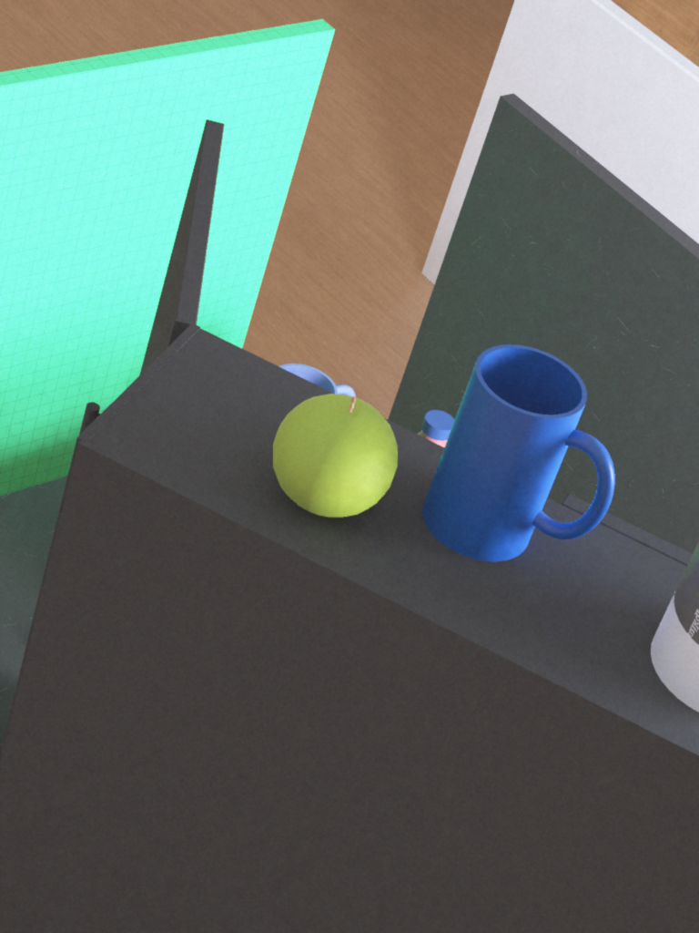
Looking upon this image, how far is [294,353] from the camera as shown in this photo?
4.154 m

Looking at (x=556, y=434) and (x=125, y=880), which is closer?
(x=556, y=434)

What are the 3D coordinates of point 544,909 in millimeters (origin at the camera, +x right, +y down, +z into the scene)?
(117, 265, 1405)

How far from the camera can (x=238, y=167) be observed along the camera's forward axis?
2.399 m

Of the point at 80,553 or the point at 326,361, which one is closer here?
the point at 80,553

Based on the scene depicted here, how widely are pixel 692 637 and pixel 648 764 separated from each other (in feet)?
0.249

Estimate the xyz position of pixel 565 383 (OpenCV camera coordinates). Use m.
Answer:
(0.126, -0.048, 1.365)

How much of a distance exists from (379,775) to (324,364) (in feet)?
9.088

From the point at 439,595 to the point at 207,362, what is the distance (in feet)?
0.749

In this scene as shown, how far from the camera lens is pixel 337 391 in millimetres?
2409

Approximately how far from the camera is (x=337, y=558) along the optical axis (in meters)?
1.349

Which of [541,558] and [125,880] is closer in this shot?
[541,558]

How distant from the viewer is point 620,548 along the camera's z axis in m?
1.426

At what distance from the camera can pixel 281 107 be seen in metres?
2.383

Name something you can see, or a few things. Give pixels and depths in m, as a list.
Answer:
- mug (512, 456): 1.334 m

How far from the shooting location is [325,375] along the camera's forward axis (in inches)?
95.45

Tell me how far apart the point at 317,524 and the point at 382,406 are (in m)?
2.735

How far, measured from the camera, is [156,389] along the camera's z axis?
1428 millimetres
